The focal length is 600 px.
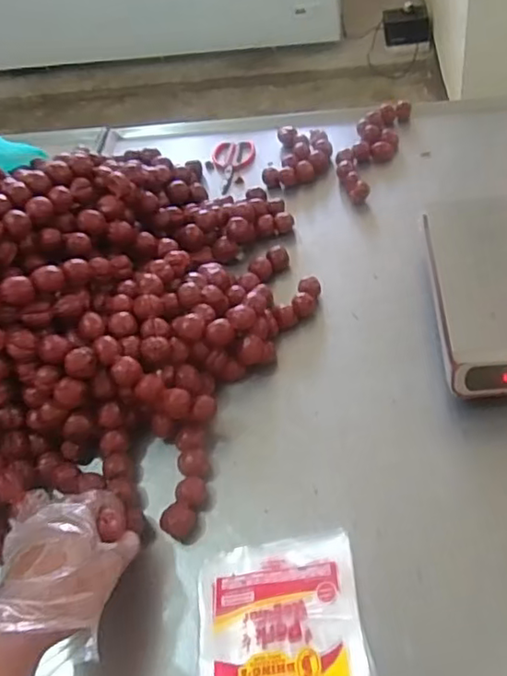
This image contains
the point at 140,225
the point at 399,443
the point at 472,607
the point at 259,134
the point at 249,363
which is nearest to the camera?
the point at 472,607

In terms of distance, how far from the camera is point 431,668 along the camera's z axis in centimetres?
57.7

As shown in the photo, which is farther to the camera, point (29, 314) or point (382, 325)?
point (382, 325)

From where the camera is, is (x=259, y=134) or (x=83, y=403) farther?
(x=259, y=134)

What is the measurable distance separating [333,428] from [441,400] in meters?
0.14

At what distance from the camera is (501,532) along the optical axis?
62.5cm

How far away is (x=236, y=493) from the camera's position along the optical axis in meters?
0.71

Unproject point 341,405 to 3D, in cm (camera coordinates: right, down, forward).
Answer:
(11.5, 8.6, 76.6)

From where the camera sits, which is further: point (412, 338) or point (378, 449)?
point (412, 338)

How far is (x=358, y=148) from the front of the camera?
102.2 centimetres

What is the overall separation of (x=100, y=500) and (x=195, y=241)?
427mm

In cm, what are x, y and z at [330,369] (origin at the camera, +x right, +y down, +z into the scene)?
(10.5, 4.2, 80.2)

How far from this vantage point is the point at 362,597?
0.62 metres

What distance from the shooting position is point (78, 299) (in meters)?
0.76

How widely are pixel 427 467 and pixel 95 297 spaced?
0.47 meters

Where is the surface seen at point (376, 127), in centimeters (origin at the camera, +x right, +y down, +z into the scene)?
(22.1, -37.9, 103.5)

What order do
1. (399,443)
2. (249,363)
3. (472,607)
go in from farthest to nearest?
(249,363) > (399,443) > (472,607)

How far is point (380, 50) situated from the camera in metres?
2.56

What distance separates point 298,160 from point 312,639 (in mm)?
740

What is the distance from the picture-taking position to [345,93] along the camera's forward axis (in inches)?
95.10

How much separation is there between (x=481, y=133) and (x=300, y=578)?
0.85 metres

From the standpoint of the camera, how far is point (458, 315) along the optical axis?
687 mm

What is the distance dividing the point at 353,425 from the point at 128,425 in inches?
10.97
